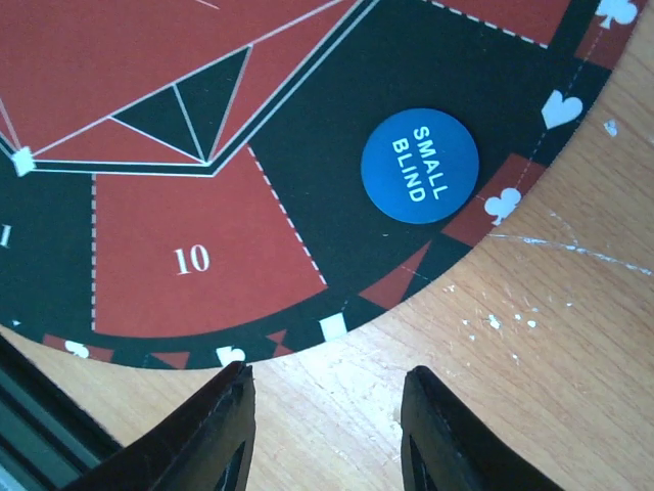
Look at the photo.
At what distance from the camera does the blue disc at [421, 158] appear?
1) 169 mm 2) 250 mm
1)
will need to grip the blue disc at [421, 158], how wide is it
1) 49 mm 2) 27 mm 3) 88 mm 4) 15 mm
1)
